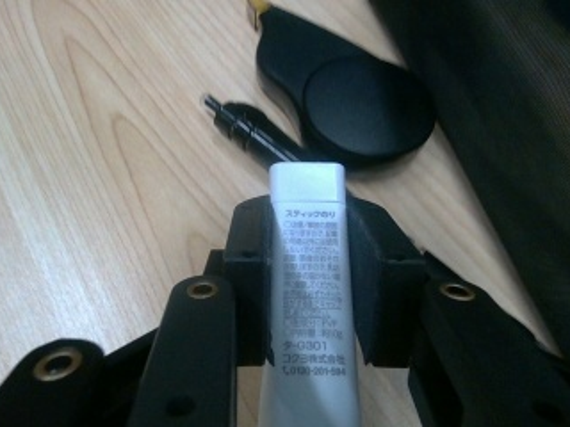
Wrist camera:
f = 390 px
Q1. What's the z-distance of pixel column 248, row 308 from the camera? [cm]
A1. It's roughly 7.7 cm from the lens.

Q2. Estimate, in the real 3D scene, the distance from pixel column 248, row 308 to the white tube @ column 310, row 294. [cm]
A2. My estimate is 2.0 cm.

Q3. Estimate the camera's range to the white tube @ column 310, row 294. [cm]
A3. 9.1 cm or so.

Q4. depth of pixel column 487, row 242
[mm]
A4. I'd estimate 138 mm.

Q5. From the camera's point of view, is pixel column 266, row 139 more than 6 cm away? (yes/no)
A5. Yes.

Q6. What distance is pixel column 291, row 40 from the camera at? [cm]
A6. 15.6 cm, roughly.

